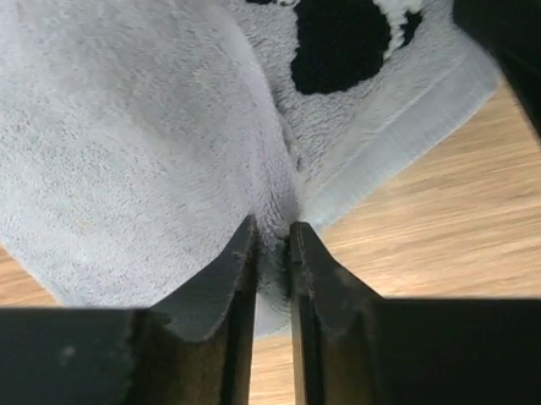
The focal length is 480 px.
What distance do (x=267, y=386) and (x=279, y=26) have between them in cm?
15.9

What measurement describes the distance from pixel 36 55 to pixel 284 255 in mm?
108

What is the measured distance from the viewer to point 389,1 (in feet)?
0.481

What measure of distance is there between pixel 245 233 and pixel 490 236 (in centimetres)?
10.7

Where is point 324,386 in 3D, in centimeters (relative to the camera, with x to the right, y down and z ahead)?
(0.6, 2.0, 5.4)

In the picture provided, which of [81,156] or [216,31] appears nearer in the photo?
[216,31]

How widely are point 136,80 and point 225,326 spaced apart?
119 mm

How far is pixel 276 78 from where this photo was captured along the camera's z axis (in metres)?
0.161

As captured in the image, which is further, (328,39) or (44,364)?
(328,39)

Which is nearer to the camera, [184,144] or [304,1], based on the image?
[304,1]

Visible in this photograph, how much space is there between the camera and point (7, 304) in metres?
0.216

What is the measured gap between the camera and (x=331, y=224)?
0.611 ft

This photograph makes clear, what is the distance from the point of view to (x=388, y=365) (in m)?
0.033

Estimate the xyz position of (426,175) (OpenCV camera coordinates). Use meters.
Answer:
(0.058, -0.010, 0.177)

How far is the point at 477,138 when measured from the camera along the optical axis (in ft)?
0.555

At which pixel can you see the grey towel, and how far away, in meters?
(80, 96), 0.168 meters

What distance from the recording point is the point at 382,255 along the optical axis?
192 millimetres

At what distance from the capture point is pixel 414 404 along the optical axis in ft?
0.101
